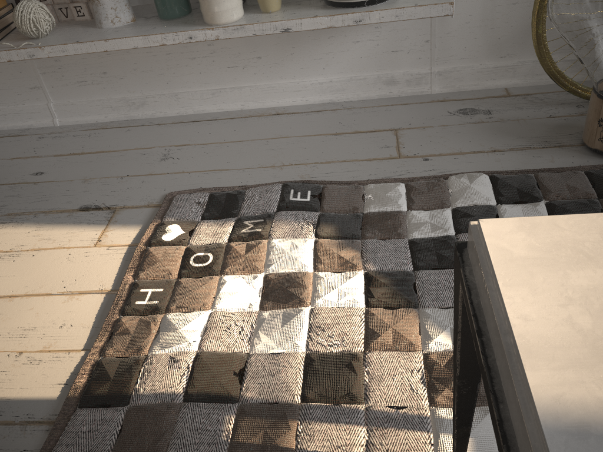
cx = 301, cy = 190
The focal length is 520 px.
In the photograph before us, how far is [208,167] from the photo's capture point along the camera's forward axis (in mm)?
1577

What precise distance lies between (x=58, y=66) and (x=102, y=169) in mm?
465

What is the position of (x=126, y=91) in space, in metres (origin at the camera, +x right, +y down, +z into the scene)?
(-0.63, -0.35, 1.87)

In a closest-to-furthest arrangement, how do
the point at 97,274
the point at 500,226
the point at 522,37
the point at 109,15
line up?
1. the point at 500,226
2. the point at 97,274
3. the point at 109,15
4. the point at 522,37

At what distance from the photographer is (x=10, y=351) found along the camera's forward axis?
1.10 meters

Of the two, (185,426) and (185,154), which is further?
(185,154)

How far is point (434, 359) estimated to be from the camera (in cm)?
92

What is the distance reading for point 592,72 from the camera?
123 centimetres

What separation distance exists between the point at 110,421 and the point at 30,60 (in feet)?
4.57

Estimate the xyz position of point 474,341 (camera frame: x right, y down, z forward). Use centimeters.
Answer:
(15, 13, 44)

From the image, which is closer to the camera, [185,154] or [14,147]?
[185,154]

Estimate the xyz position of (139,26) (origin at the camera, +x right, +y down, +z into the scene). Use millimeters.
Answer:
(-461, -467, 1487)

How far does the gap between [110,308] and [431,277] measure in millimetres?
695

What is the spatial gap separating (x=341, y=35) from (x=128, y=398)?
1233mm

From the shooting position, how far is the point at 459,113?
1630 mm

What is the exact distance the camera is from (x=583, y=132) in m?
1.40

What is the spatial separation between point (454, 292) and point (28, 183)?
4.90ft

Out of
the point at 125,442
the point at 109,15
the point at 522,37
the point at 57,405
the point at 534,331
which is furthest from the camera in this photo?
the point at 522,37

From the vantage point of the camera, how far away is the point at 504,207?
1225 mm

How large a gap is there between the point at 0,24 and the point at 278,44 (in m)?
0.85

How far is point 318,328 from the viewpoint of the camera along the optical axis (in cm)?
101

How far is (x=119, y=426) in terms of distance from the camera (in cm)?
90

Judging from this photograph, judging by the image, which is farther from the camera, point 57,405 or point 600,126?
point 600,126
